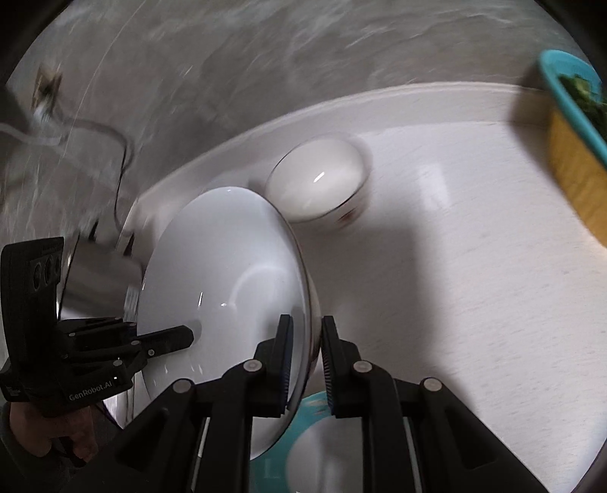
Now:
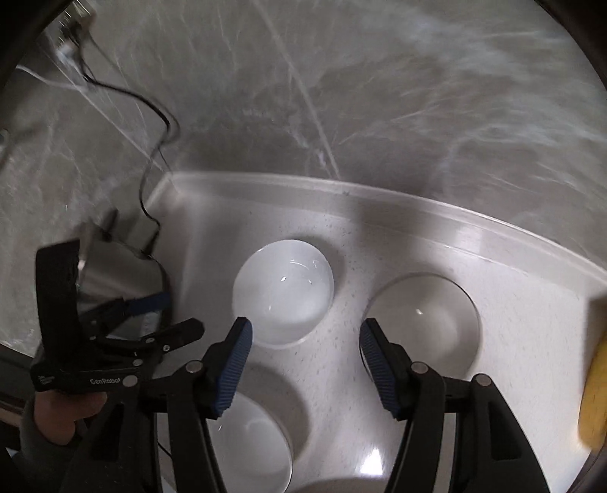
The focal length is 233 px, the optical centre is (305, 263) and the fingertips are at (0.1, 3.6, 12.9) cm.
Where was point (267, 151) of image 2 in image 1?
[193, 136]
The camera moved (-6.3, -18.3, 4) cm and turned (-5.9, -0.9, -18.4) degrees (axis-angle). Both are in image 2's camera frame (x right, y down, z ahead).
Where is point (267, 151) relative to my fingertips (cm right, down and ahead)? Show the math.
In image 1: (193, 136)
Lens distortion: too large to triangulate
Depth ≈ 30.2 cm
Right of the camera ≈ -5.3 cm
Down from the camera ≈ -15.9 cm
Offset = (right, down, depth) - fingertips = (-5.3, -15.9, 30.2) - (0.1, 3.6, 12.9) = (-5.4, -19.5, 17.3) cm
Between the fingers? no
